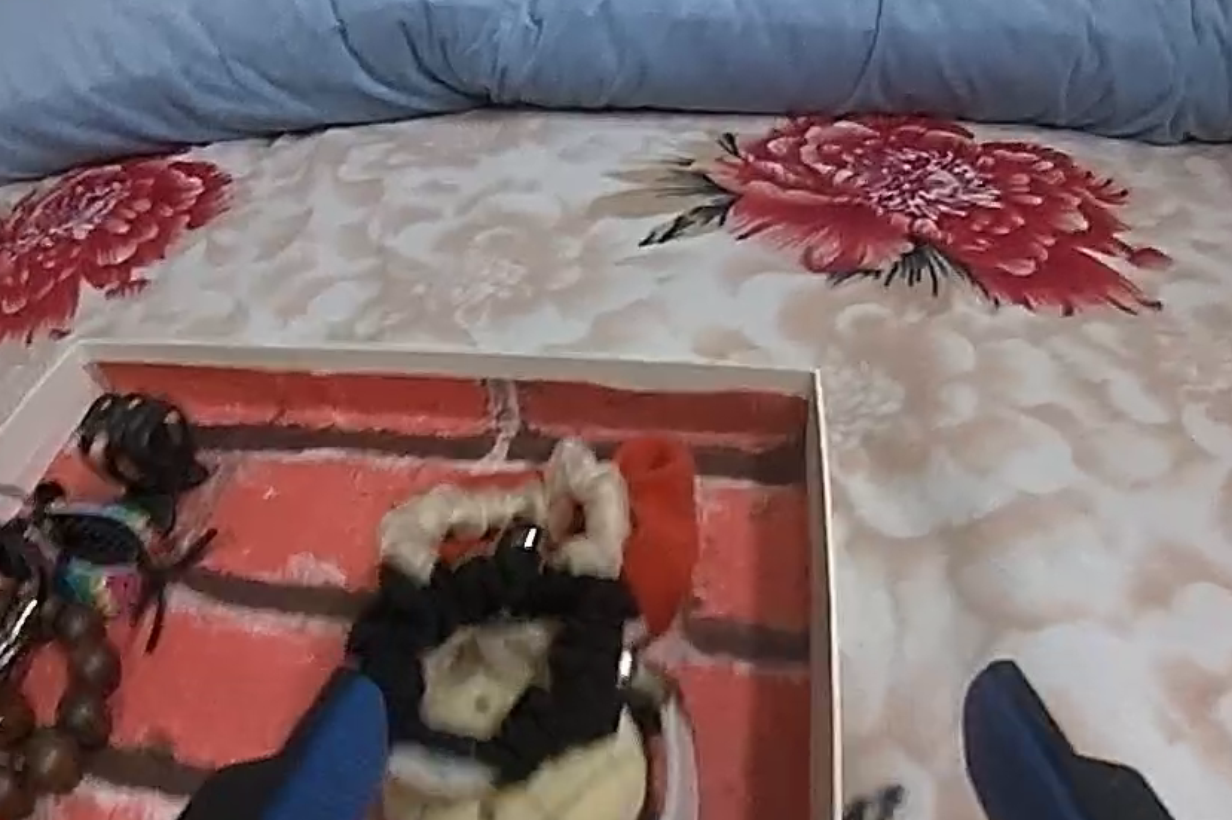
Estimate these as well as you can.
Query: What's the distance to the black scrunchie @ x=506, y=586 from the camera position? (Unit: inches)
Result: 8.1 in.
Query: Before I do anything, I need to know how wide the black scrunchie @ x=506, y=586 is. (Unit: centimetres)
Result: 6.1 cm.
